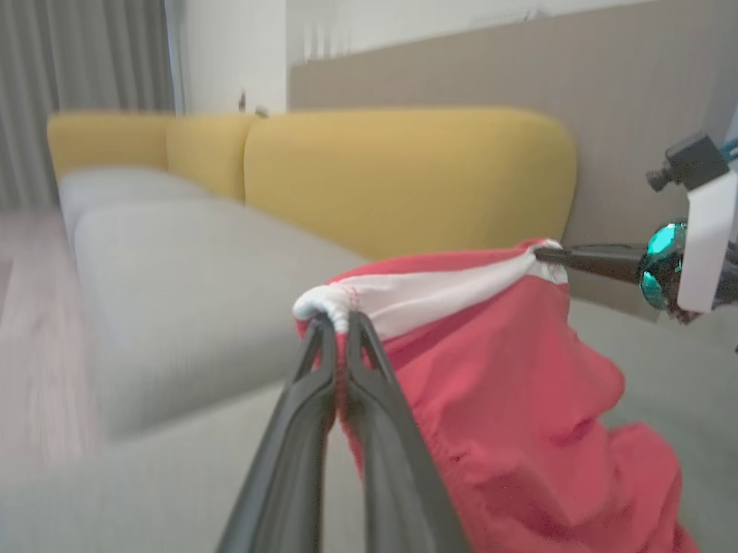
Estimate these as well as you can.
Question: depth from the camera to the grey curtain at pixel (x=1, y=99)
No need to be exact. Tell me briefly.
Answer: Looks like 233 centimeters.

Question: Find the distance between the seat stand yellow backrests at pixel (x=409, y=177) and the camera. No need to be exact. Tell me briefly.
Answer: Its depth is about 84 centimeters.

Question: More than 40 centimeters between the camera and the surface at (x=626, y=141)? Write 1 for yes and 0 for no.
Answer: 1

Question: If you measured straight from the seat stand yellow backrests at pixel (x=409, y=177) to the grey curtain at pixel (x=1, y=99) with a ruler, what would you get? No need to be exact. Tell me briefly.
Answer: Looks like 317 centimeters.

